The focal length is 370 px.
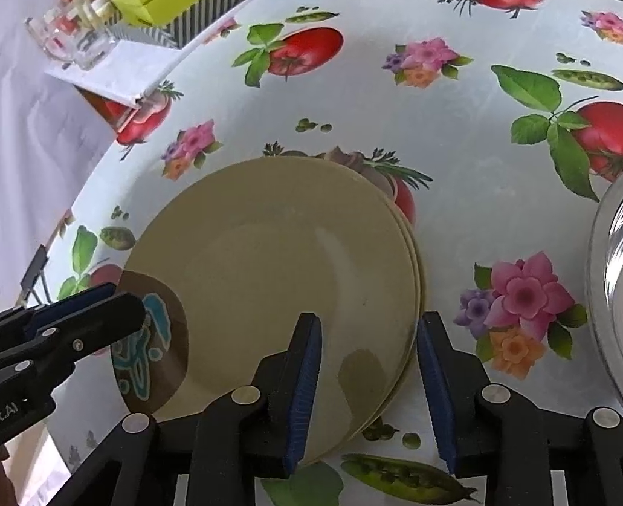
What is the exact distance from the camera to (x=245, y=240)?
0.576ft

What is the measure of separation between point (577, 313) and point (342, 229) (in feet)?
0.362

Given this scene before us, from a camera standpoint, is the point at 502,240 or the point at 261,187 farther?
the point at 261,187

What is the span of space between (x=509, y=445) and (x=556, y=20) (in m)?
0.301

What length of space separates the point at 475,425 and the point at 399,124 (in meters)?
0.176

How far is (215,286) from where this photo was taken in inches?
6.76

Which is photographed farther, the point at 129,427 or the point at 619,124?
the point at 619,124

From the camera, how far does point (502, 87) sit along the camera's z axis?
0.623 ft

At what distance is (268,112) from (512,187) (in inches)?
6.74

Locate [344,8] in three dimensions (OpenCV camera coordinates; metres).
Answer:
(0.023, -0.221, 0.285)

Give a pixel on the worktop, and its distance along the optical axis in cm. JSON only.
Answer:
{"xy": [486, 16], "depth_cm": 22.4}

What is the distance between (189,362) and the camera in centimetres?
15.9

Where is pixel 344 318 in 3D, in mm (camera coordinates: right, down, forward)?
(13, 26, 142)

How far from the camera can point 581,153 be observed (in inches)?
6.12

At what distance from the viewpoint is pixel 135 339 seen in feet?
0.534

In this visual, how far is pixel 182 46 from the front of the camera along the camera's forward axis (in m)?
0.365

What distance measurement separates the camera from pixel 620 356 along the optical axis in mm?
87

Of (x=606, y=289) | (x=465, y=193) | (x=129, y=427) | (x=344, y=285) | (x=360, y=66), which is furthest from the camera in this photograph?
(x=360, y=66)
